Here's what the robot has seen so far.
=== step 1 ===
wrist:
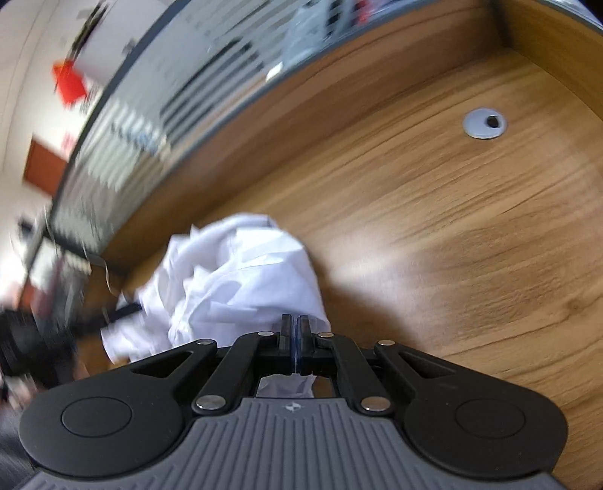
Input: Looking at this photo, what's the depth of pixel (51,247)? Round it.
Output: It's about 0.60 m away.
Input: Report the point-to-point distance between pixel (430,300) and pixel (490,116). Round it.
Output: roughly 0.24 m
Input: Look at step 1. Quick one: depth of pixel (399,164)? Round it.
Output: Pixel (399,164) sits about 0.31 m away.
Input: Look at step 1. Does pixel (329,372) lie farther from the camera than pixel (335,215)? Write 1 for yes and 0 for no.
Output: 0
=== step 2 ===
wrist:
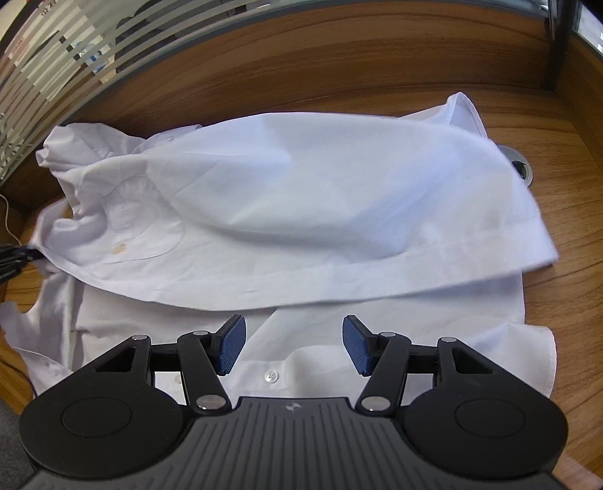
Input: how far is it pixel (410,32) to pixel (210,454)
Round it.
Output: Roughly 0.39 m in a straight line.
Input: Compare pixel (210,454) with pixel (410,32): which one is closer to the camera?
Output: Looks like pixel (210,454).
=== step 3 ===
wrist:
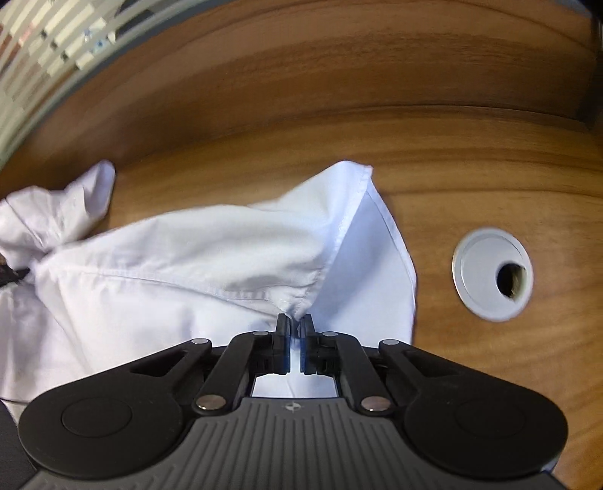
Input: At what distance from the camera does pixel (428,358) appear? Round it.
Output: Looks like 0.07 m.
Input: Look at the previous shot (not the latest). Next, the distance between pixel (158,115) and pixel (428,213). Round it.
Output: Somewhere around 0.41 m.
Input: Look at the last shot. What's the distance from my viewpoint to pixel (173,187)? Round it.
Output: It's 0.24 m away.
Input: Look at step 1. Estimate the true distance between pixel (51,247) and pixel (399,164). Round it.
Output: About 0.89 m.
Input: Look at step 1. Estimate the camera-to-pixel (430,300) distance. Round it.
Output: It's 0.24 m away.
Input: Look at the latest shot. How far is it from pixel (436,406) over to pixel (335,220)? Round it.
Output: The distance is about 0.13 m.
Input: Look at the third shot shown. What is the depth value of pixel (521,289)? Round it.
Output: Estimated at 0.12 m.
